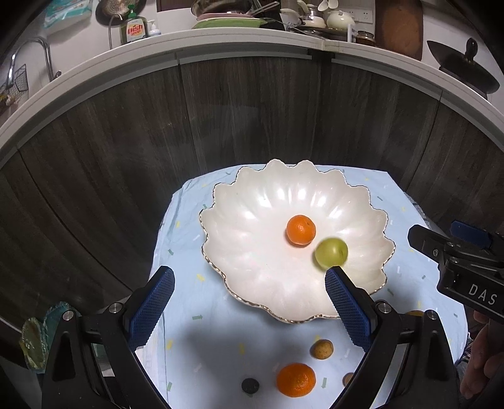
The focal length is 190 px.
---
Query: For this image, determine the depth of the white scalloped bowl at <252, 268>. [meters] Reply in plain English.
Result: Close to 0.271 meters.
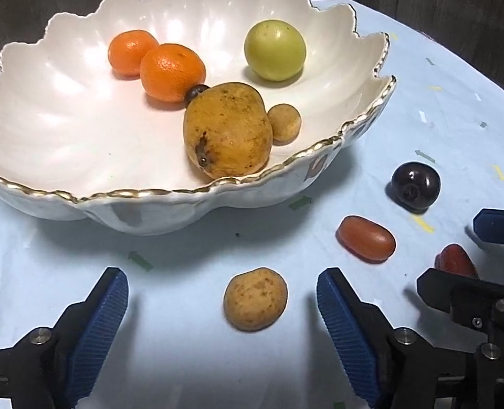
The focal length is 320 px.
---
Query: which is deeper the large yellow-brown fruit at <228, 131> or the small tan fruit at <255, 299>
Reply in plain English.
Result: The large yellow-brown fruit sits farther back.
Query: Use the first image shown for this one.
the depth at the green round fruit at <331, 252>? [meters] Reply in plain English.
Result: 0.237 meters.
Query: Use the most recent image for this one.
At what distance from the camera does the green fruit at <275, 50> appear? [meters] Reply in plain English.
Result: Its depth is about 0.211 meters.
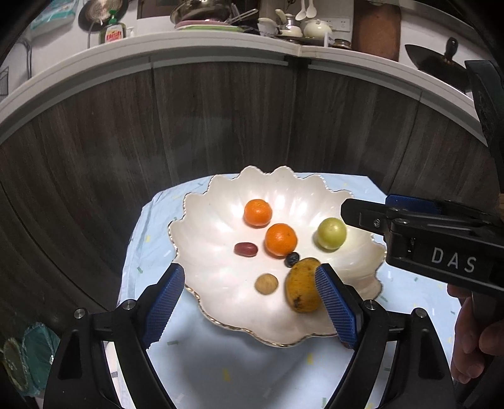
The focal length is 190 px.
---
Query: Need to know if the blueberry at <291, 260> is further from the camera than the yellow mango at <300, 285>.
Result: yes
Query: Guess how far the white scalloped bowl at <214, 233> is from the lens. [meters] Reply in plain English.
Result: 0.288 meters, roughly.
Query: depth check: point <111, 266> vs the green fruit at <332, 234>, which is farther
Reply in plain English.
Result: Point <111, 266> is farther.
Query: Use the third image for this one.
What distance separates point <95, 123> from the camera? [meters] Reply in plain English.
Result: About 0.245 meters.
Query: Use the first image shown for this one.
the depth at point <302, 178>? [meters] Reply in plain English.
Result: Estimated at 0.351 meters.
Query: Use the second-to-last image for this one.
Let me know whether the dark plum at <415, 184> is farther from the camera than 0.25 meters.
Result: no
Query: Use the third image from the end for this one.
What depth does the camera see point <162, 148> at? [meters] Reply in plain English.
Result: Close to 0.385 meters.
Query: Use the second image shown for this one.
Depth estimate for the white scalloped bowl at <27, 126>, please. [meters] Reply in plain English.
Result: Around 0.182 meters.
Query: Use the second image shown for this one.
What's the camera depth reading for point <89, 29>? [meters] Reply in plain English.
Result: Looks like 0.239 meters.
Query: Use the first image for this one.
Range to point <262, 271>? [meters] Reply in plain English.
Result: Estimated at 0.268 meters.
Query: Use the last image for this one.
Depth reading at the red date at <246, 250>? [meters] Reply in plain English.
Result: Looks like 0.264 meters.
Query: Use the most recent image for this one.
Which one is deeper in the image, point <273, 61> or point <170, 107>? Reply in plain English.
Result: Looks like point <273, 61>.
